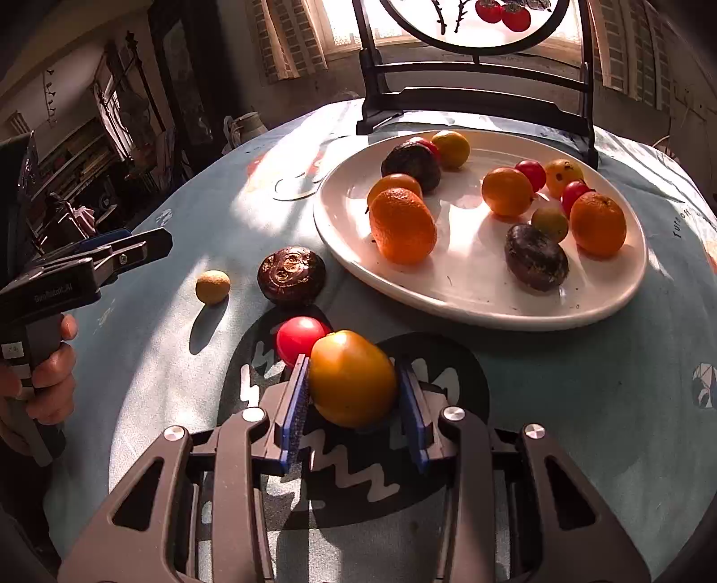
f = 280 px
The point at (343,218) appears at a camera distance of 19 cm.
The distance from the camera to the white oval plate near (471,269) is 15 cm.
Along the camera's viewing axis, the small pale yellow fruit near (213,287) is 18 cm out.
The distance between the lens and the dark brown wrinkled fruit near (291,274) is 16 cm.
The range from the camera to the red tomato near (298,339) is 13 cm.
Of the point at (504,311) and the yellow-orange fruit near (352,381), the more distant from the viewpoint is the point at (504,311).
